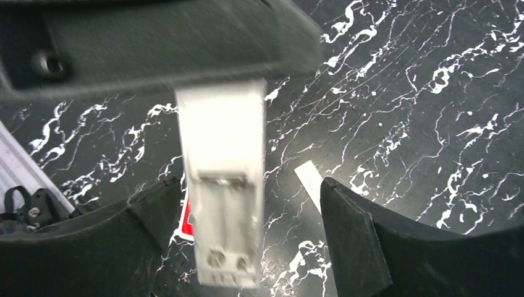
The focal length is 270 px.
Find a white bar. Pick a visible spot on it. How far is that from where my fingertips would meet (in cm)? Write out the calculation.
Where the fingertips would meet: at (248, 183), depth ≈ 14.9 cm
White bar: at (220, 108), depth ≈ 9.0 cm
Ahead = object depth - fingertip depth = 9.0 - 14.9 = -5.9 cm
Right of the fingertips ≈ -0.6 cm
Down from the fingertips ≈ -3.2 cm
Total distance = sqrt(ahead^2 + right^2 + down^2) = sqrt((-5.9)^2 + (-0.6)^2 + (-3.2)^2) = 6.7 cm
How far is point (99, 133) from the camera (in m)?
0.451
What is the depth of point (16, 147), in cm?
46.6
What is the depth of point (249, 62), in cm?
7.4
